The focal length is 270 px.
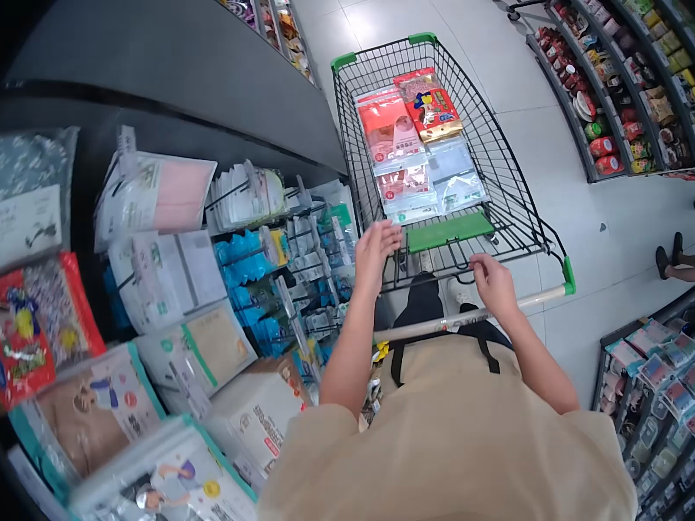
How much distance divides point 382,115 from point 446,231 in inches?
19.55

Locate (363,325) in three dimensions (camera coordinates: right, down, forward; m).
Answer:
(0.028, 0.122, 0.487)

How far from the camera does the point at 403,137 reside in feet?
2.917

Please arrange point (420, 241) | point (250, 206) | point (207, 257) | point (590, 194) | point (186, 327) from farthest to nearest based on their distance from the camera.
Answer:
point (590, 194) > point (420, 241) > point (250, 206) > point (207, 257) > point (186, 327)

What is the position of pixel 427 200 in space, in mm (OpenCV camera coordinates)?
(303, -232, 965)

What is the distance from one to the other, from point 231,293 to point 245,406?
0.386 m

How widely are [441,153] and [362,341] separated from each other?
2.490ft

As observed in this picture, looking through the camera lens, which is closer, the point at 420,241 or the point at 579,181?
the point at 420,241

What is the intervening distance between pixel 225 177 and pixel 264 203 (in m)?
0.148

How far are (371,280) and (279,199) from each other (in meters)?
0.496

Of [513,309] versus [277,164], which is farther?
[277,164]

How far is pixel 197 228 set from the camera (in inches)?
24.33

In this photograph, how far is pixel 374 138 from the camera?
0.926 metres

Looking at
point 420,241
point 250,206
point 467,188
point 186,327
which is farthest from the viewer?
point 467,188

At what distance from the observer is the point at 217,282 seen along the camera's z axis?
592mm

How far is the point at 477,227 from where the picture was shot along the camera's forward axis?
0.726m

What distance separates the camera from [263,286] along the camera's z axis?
0.850 meters

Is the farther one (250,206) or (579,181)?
(579,181)

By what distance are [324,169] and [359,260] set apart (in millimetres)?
742

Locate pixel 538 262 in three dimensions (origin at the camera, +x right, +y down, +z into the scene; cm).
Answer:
(110.4, 0.7, 125.7)

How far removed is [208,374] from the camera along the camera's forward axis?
0.501m

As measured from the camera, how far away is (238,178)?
67.5cm

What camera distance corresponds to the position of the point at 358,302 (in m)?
0.495
